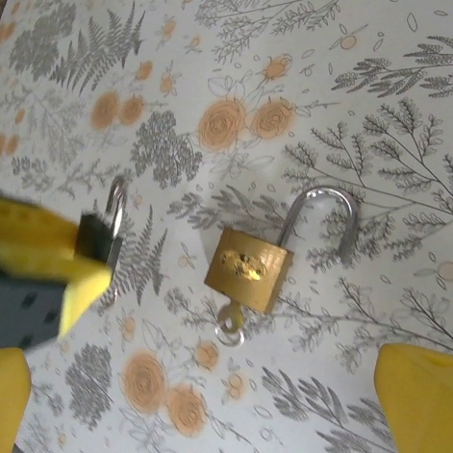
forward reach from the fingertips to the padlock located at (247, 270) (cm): 11.6
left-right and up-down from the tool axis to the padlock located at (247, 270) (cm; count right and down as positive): [2.8, 4.6]
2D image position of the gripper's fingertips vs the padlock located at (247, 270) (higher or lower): lower
